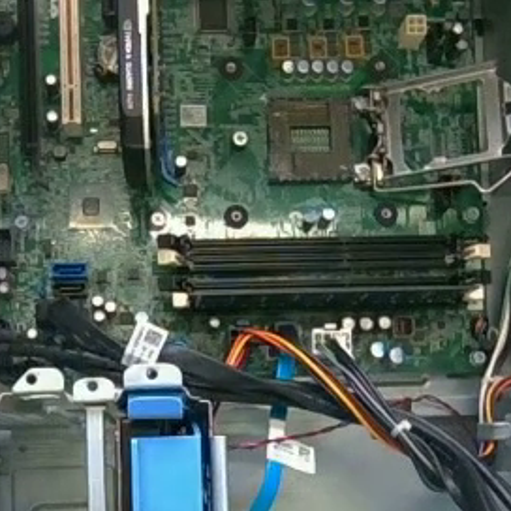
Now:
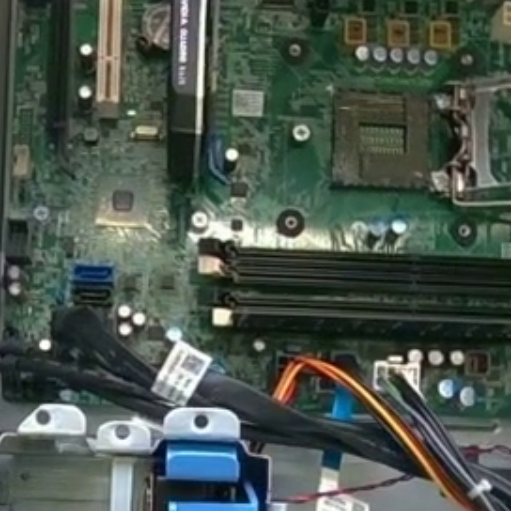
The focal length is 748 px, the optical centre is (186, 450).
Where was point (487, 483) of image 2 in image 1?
[407, 423]
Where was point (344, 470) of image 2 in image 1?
[290, 421]
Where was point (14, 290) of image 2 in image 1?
[2, 288]
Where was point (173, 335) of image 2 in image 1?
[141, 318]
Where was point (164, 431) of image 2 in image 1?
[125, 384]
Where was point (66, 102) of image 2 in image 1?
[37, 125]
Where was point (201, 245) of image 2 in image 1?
[160, 240]
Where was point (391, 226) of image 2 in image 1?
[322, 213]
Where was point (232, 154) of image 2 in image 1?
[181, 161]
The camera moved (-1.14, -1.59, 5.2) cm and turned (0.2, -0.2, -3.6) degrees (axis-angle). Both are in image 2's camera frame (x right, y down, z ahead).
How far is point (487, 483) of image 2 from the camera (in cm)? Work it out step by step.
Match in image 1: (407, 423)
Lens distortion: small
Corrected for the turn = (407, 423) rotated by (-0.2, 0.2, 3.6) degrees = (411, 440)
Disparity in x = 411 - 487 = -76 px
Pixels from centre = 411 - 186 = 225 px
Depth = (focal length * move right - pixels from centre * move ahead) / disparity = (748 * (-1.14) - 225 * 5.2) / (-76) = (-852.72 - 1170) / (-76) = -2022.72 / (-76) = 26.6 cm
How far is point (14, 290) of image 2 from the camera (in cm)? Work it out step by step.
Match in image 1: (2, 288)
Lens distortion: small
Corrected for the turn = (2, 288) rotated by (-0.2, 0.2, 3.6) degrees = (15, 280)
Disparity in y = 280 - 290 = -10 px
Pixels from centre = 280 - 450 = -170 px
Depth = (focal length * move down - pixels from centre * move ahead) / disparity = (748 * (-1.59) - (-170) * 5.2) / (-10) = (-1189.32 - (-884)) / (-10) = -305.32 / (-10) = 30.5 cm
